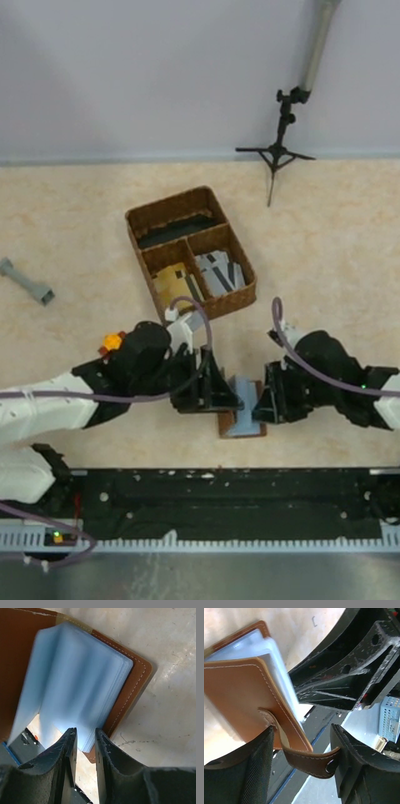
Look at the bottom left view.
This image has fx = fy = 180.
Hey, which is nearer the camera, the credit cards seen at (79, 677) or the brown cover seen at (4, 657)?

The brown cover is closer to the camera.

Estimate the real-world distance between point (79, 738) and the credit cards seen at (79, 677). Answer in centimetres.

Best guess: 5.6 centimetres.

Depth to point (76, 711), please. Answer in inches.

Depth: 6.0 inches.

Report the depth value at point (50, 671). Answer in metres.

0.148 metres or so.

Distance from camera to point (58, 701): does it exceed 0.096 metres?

yes

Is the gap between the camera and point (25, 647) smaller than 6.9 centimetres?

no

